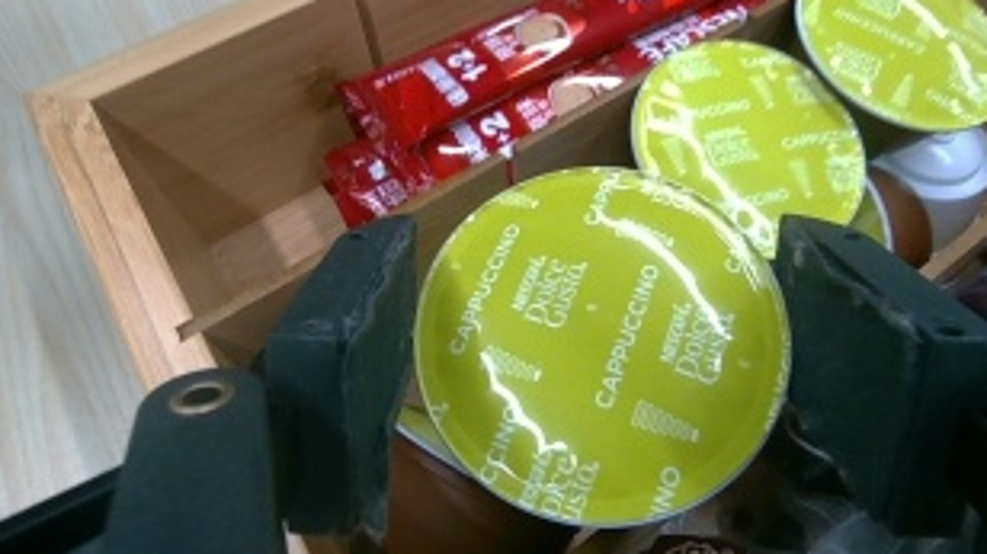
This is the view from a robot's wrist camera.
Question: Check whether the width of the lid seen at (604,334) is under 0.94 inches. Answer yes or no.
Answer: no

